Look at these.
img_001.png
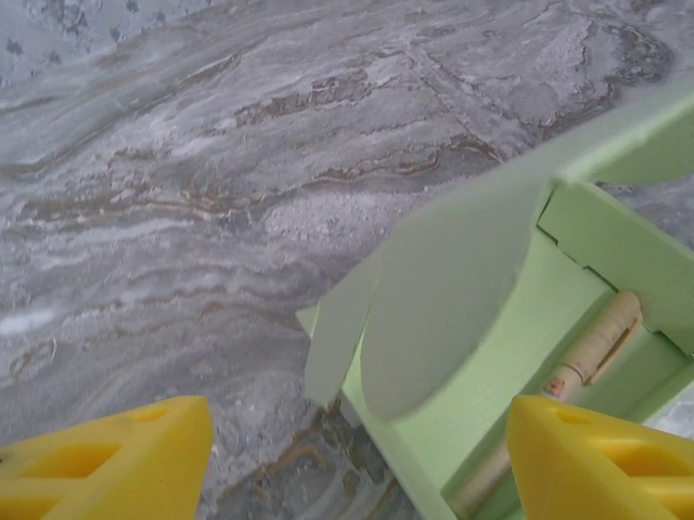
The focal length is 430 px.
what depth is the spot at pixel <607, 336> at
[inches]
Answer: 7.6 inches
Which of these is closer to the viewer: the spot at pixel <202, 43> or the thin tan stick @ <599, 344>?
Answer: the thin tan stick @ <599, 344>
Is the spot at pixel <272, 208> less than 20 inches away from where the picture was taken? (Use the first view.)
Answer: yes
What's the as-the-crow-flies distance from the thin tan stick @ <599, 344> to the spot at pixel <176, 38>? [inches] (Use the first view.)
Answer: 17.4 inches
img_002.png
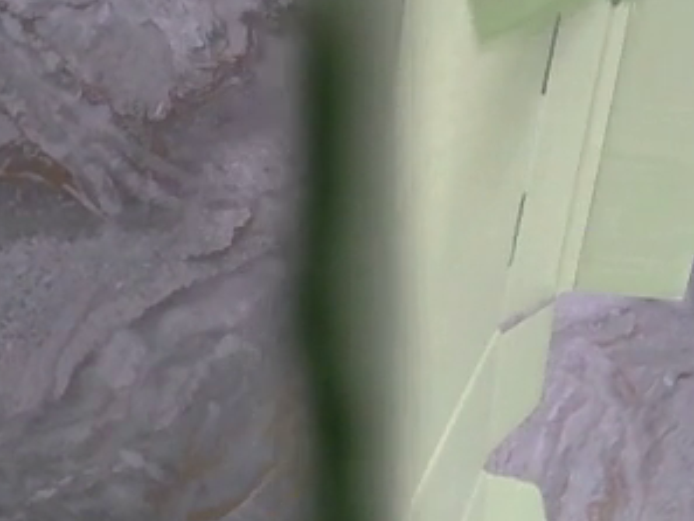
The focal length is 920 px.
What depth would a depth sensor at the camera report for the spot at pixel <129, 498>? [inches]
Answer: 11.9 inches
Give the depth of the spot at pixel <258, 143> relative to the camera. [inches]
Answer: 16.4 inches
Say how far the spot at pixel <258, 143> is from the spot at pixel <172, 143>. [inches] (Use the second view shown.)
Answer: 1.7 inches
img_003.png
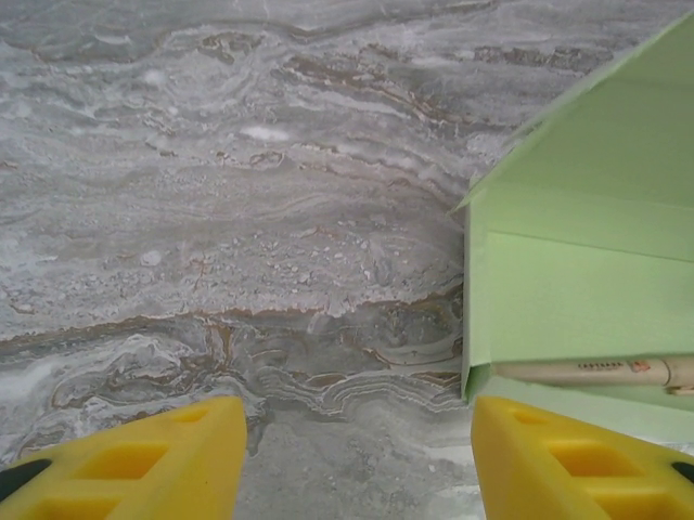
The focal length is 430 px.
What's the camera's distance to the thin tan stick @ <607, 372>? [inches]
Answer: 7.6 inches
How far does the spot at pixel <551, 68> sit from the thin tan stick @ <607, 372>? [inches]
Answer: 10.4 inches
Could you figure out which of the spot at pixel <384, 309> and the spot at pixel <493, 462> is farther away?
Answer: the spot at pixel <384, 309>
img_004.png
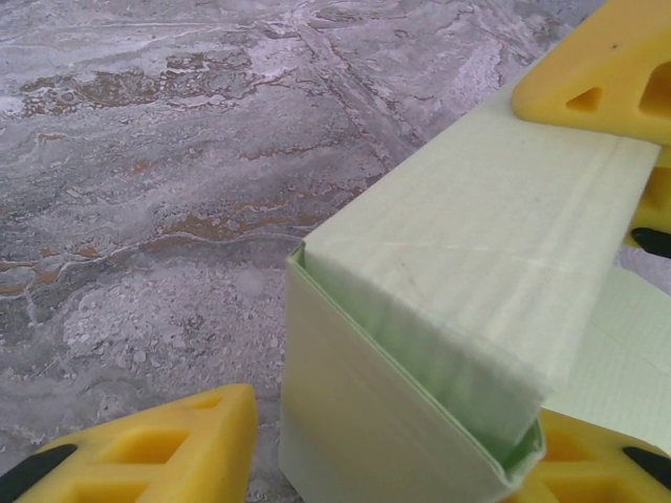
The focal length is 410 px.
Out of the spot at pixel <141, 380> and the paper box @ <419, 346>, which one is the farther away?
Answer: the spot at pixel <141, 380>
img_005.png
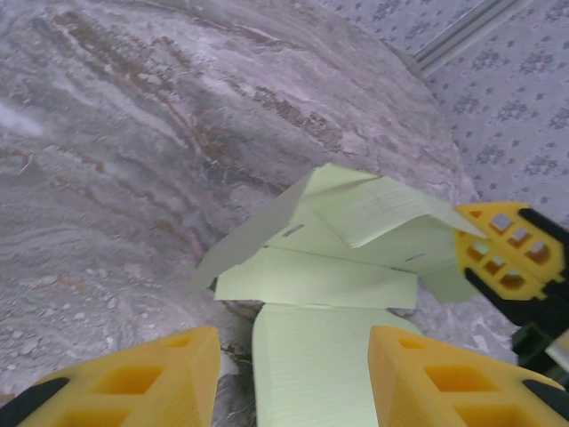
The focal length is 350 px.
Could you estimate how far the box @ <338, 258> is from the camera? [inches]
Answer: 12.1 inches
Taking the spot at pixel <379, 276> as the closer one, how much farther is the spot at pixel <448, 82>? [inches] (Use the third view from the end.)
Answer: 4.1 inches
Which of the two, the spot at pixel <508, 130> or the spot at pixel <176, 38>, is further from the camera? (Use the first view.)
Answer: the spot at pixel <176, 38>
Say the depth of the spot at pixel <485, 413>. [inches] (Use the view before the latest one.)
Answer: 2.0 inches
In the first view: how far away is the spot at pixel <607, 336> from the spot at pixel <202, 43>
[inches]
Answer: 16.5 inches
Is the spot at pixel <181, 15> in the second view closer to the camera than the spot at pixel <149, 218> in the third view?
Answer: no
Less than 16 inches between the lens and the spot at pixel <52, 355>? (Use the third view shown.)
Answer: yes
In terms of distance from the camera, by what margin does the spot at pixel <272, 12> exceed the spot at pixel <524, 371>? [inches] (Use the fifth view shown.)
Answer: 13.4 inches
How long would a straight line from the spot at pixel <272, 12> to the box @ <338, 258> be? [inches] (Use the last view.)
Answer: 11.7 inches
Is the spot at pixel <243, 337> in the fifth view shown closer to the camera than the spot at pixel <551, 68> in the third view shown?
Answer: yes
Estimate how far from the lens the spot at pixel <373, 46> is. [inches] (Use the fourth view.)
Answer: 11.8 inches
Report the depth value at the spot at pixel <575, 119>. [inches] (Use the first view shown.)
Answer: 12.5 inches
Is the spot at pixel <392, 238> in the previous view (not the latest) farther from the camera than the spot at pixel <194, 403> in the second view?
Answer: no
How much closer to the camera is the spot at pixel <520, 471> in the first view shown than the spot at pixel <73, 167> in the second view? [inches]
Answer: 10.9 inches
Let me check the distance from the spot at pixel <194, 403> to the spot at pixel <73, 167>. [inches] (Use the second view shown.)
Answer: 4.3 inches
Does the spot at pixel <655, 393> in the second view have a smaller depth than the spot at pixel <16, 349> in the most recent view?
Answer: no
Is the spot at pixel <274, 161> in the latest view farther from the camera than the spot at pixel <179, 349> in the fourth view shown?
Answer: yes
